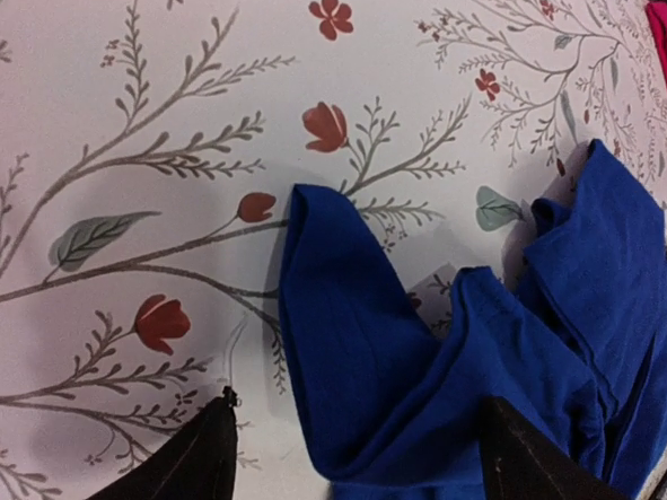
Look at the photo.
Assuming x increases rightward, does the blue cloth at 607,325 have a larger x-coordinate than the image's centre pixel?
yes
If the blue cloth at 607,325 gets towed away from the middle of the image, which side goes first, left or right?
right
